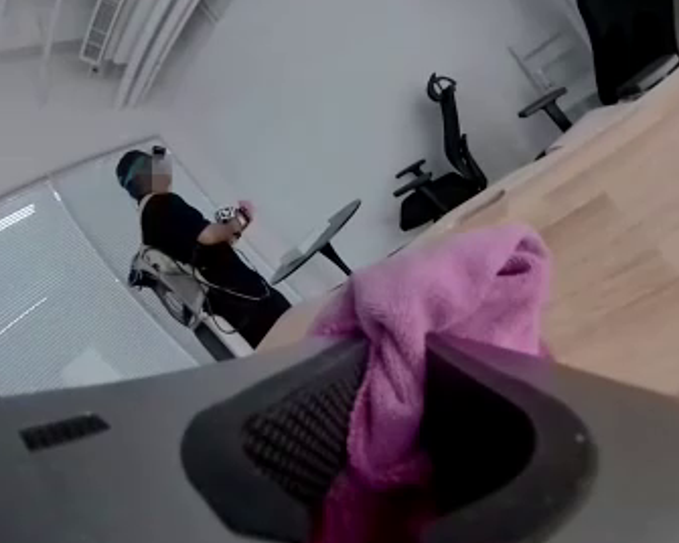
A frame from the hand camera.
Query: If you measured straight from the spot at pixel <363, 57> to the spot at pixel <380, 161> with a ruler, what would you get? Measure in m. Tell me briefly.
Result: Around 0.75 meters.
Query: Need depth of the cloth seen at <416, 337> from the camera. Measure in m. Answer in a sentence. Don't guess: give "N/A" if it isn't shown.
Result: The cloth seen at <416, 337> sits about 0.10 meters away.
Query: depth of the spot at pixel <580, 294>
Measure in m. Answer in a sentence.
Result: That's 0.21 meters.
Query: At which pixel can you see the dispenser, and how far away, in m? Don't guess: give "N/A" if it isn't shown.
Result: N/A
